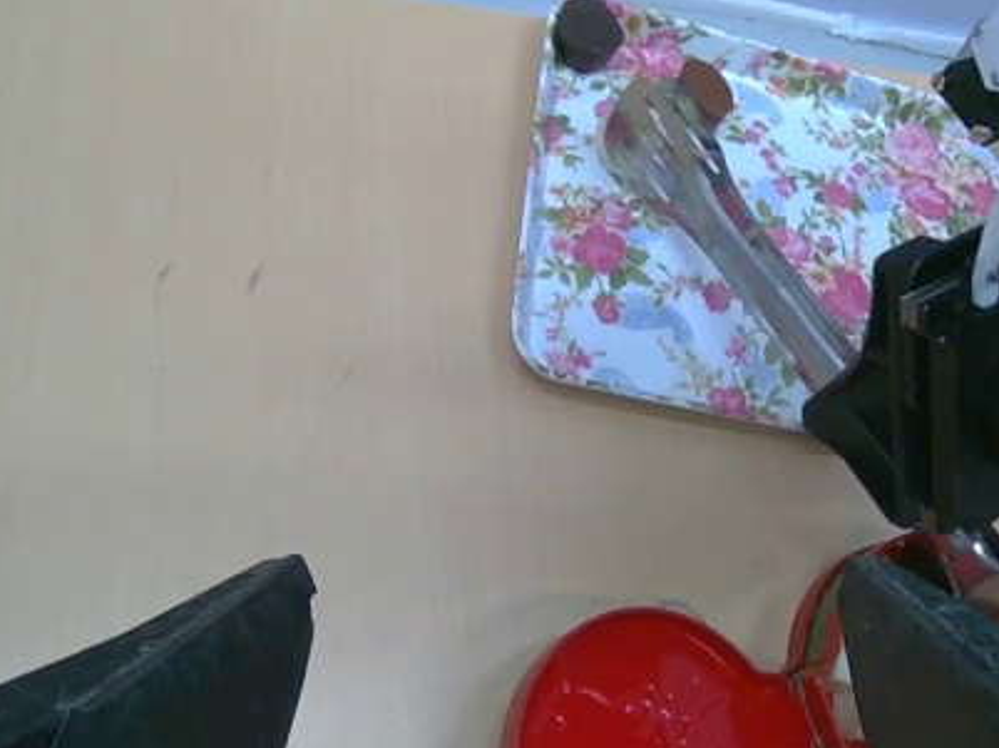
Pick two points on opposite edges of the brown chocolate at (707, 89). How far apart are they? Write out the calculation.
Physical size: about 3.1 cm
Edge pixels: (687, 63), (726, 114)
Apparent size = sqrt((726 - 687)^2 + (114 - 63)^2) = 64 px
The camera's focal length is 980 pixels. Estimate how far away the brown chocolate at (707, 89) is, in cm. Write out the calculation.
Distance from the camera = focal length * physical size / apparent size = 980 * 3.1 / 64 = 47.5 cm
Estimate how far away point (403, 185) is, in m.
0.416
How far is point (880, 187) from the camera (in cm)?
49.5
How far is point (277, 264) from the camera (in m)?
0.386
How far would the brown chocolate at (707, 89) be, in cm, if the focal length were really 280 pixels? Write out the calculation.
Distance from the camera = focal length * physical size / apparent size = 280 * 3.1 / 64 = 13.6 cm
